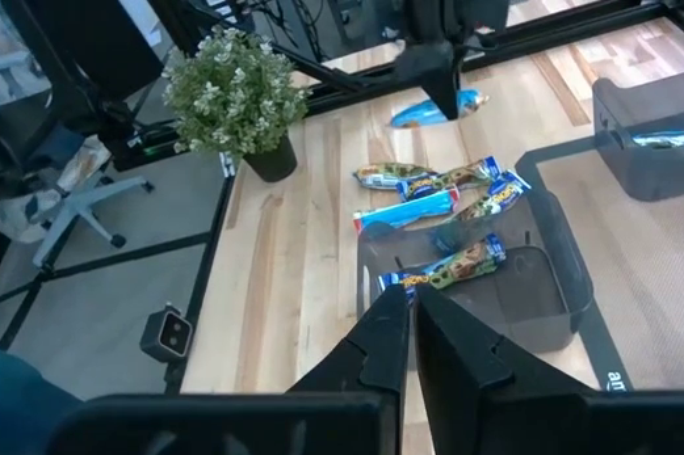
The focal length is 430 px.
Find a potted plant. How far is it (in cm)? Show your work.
Position in the image: (235, 100)
Edges: (166, 76), (295, 120)
Apparent span = √((295 − 166)² + (120 − 76)²) = 136 px
True span ≈ 17.4 cm
Distance = focal length × true span / apparent span = 430 × 17.4 / 136 = 55.0 cm
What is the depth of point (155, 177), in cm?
238.3
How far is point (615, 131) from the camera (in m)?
0.463
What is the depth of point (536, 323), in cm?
35.2
